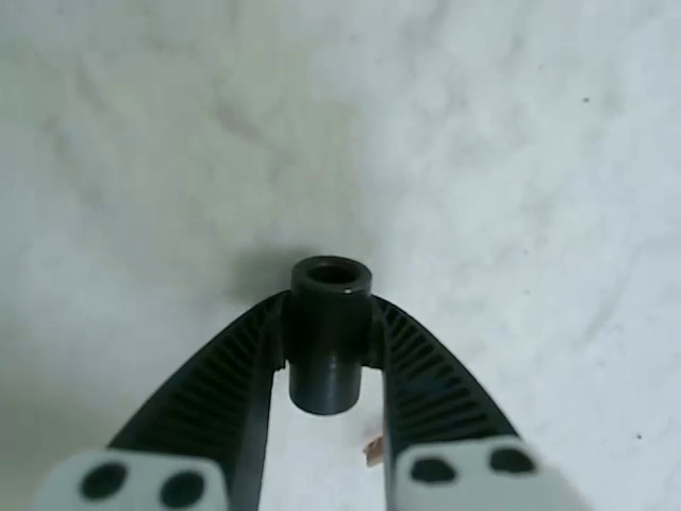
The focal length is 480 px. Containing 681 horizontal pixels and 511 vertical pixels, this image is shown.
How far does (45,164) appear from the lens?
0.119 meters

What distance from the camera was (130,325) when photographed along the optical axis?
132 mm

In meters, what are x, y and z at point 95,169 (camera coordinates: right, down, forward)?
(-0.064, -0.022, 0.121)

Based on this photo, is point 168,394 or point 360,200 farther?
point 360,200

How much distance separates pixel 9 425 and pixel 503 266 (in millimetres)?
148

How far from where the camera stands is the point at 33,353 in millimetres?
131

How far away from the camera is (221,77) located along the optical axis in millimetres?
118

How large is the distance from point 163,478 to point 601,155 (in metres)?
0.130

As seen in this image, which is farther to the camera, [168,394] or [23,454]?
[23,454]

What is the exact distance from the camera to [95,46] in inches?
4.49

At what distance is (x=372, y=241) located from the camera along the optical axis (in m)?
0.133

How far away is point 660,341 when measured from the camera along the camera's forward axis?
0.498 feet

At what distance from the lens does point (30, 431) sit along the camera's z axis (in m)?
0.137

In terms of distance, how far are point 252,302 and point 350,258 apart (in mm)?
30

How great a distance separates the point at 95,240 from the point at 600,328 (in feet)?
0.484

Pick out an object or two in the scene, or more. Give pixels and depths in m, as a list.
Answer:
- black sleeve [331, 357]: 0.119 m

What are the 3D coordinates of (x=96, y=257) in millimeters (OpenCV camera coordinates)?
(-67, 0, 126)
